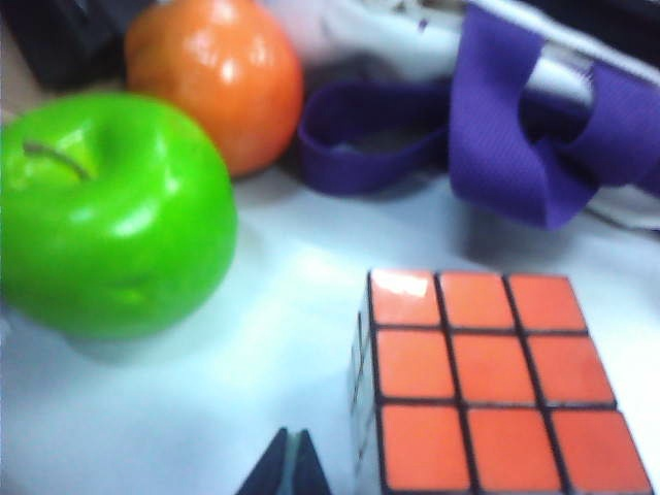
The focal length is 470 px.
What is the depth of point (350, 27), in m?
0.202
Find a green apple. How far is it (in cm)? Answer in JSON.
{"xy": [108, 211], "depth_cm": 13.7}
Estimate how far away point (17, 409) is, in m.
0.157
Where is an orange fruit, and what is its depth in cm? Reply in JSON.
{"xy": [218, 84], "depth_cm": 18.7}
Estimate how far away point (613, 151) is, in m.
0.186
